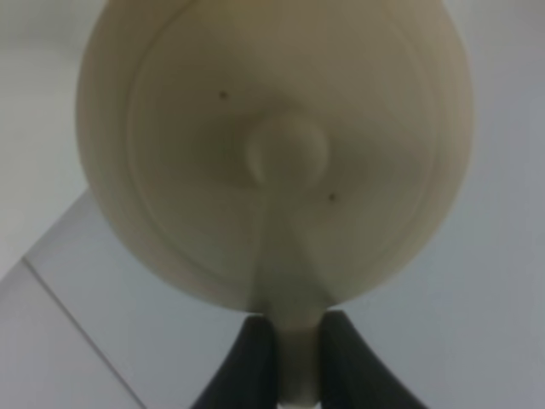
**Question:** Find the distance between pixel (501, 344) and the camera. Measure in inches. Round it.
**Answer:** Pixel (501, 344) sits about 13 inches away.

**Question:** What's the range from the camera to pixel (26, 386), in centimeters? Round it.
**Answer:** I'd estimate 41 centimeters.

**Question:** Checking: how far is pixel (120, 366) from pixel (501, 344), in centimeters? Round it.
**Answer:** Estimated: 27 centimeters.

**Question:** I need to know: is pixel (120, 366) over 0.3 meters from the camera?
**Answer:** yep

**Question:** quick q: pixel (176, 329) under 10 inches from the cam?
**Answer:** nope

